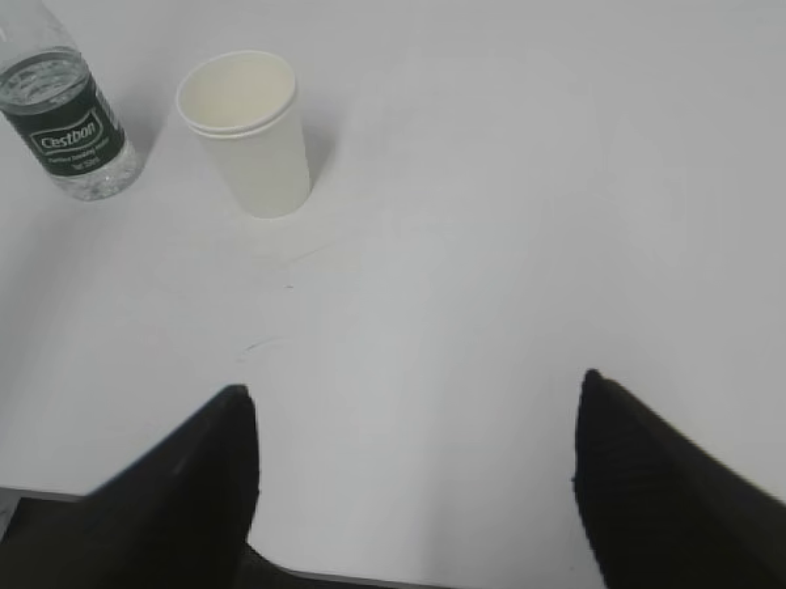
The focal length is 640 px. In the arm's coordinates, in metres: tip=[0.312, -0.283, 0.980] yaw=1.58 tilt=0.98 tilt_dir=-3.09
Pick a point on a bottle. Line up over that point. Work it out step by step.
Bottle: pixel (54, 104)
Where the gripper would land: (436, 586)
Offset right in the image ≈ -0.226 m
Offset up in the image ≈ 0.267 m
Image right, in the arm's axes = (cos(yaw), sin(yaw)) = (cos(1.58), sin(1.58)) = (-0.009, 1.000)
Image up, in the arm's axes = (-sin(yaw), cos(yaw)) = (-1.000, -0.009)
Move = offset right * image right + offset up * image up = -0.226 * (-0.009, 1.000) + 0.267 * (-1.000, -0.009) = (-0.265, -0.228) m
Goal = tip + move = (0.312, -0.283) + (-0.265, -0.228) = (0.047, -0.511) m
Distance to move = sqrt((-0.265)^2 + (-0.228)^2) = 0.350 m
Lined up already (within 0.02 m)? 0.350 >= 0.02, so no
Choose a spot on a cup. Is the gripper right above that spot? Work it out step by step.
Cup: pixel (237, 98)
Where the gripper would land: (436, 586)
Offset right in the image ≈ -0.117 m
Offset up in the image ≈ 0.278 m
Image right, in the arm's axes = (cos(yaw), sin(yaw)) = (cos(1.58), sin(1.58)) = (-0.009, 1.000)
Image up, in the arm's axes = (-sin(yaw), cos(yaw)) = (-1.000, -0.009)
Move = offset right * image right + offset up * image up = -0.117 * (-0.009, 1.000) + 0.278 * (-1.000, -0.009) = (-0.277, -0.120) m
Goal = tip + move = (0.312, -0.283) + (-0.277, -0.120) = (0.035, -0.403) m
Distance to move = sqrt((-0.277)^2 + (-0.120)^2) = 0.302 m
Lined up (within 0.02 m)? 0.302 >= 0.02, so no
